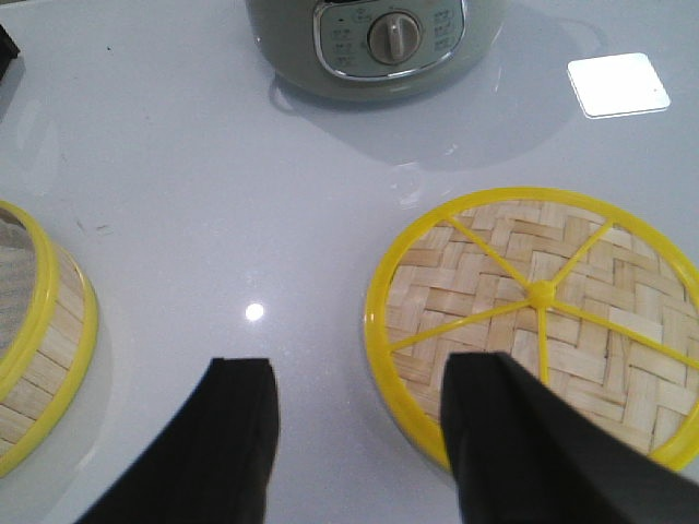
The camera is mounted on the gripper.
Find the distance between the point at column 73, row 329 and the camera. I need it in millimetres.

379 millimetres

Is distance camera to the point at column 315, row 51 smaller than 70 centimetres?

yes

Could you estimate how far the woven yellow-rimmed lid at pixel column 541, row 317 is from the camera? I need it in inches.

13.0 inches

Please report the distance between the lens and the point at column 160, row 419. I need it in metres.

0.364 metres

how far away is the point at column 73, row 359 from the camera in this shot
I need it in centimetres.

37.7 centimetres

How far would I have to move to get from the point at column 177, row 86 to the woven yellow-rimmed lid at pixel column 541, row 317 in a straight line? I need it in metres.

0.438 metres

